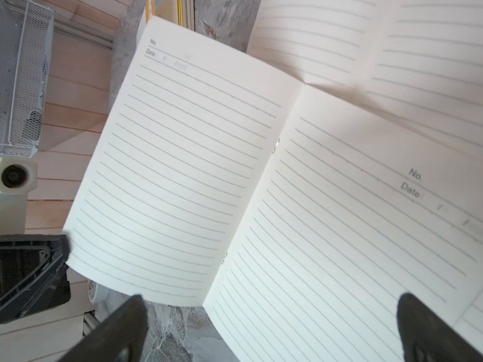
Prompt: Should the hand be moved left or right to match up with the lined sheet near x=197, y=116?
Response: left

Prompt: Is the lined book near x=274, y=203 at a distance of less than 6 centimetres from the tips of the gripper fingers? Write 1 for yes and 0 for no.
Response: 0

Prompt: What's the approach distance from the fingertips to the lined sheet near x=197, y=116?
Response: ~5.2 inches

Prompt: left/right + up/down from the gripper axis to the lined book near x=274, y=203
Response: left 0.1 inches, down 1.5 inches

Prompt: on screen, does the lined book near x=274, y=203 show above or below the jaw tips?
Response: above

